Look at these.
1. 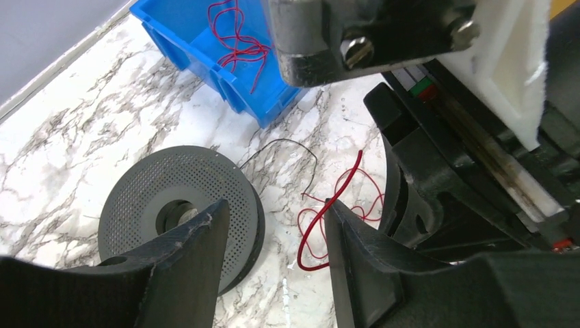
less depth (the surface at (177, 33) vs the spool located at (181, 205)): the spool located at (181, 205)
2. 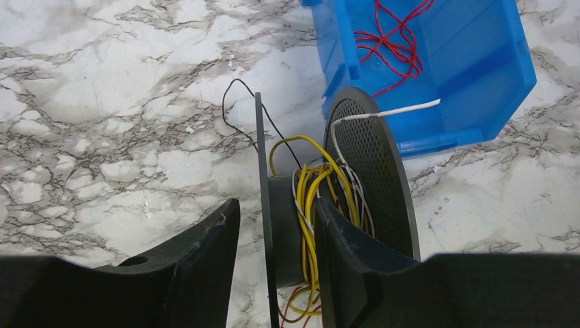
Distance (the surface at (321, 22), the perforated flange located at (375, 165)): 7.8 inches
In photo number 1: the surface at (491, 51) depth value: 2.4 inches
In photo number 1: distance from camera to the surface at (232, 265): 4.3 inches
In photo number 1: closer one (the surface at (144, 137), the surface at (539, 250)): the surface at (539, 250)
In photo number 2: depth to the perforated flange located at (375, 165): 6.5 inches
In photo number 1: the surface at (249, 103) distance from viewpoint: 15.3 inches
